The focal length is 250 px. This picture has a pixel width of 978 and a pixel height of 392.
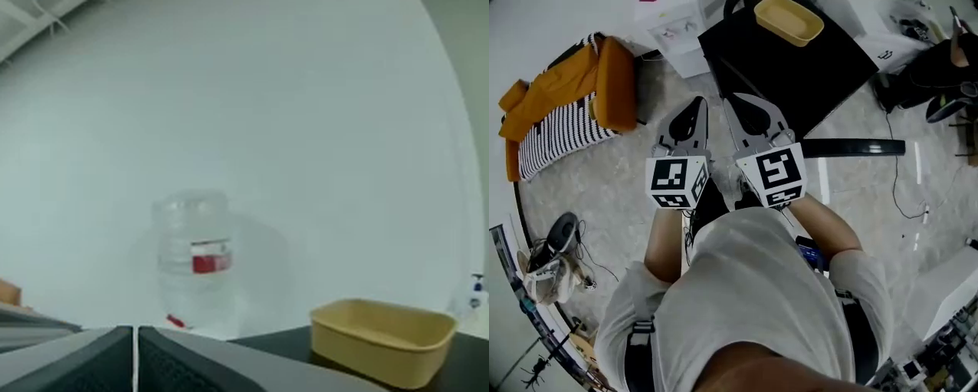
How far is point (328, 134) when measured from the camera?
99.1 centimetres

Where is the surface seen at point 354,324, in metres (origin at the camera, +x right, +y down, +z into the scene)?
(0.171, 0.180, 0.360)

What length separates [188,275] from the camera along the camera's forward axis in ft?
2.447

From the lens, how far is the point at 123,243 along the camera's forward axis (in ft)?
3.521

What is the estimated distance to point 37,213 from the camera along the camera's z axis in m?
1.166

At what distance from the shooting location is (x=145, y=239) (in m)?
1.062

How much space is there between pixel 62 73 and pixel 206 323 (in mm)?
1640

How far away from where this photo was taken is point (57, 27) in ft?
4.119

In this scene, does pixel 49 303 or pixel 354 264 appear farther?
pixel 49 303

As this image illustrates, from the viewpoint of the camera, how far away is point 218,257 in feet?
2.546

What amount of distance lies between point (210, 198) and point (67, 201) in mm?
910

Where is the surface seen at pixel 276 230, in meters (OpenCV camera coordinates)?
(0.124, 0.127, 0.993)

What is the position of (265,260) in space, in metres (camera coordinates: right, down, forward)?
(0.085, 0.243, 0.989)

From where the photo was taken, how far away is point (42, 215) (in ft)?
3.794

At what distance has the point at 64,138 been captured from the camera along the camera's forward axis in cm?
116.9

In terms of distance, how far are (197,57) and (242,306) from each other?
1.104 m

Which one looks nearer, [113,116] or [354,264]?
[354,264]

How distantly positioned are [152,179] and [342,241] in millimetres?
811

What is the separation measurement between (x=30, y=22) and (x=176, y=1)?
1.065 m

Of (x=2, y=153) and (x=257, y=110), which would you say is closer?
(x=257, y=110)

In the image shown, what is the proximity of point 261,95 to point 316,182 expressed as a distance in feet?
1.320
